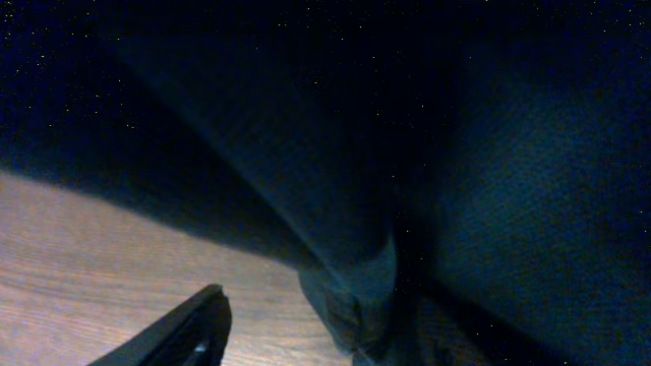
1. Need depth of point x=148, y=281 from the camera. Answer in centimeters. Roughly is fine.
25
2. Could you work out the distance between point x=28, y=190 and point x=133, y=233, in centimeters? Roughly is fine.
15
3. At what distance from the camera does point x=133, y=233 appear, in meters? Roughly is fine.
0.27
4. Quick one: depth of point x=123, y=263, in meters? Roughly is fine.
0.26
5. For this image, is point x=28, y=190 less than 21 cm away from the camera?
No.
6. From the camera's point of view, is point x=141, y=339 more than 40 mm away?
Yes.
